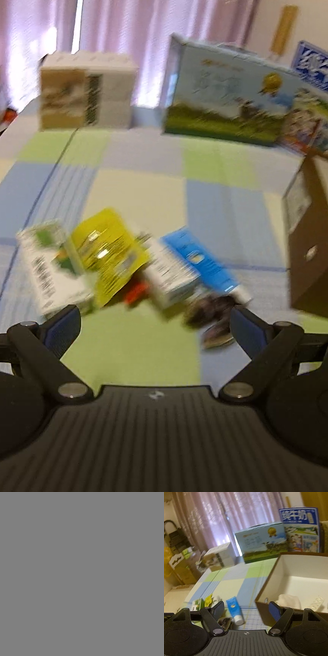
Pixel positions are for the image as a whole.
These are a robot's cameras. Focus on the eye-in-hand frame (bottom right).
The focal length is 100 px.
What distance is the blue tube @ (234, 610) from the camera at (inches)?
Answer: It's 13.3 in away.
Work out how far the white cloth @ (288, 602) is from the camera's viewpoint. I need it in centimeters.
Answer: Looks like 25.1 cm.
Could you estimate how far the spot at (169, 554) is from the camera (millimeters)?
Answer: I'd estimate 1229 mm.
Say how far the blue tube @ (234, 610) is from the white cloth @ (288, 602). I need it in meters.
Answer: That's roughly 0.192 m.
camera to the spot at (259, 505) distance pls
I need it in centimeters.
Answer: Estimated at 115.4 cm.
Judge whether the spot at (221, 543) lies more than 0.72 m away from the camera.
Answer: yes
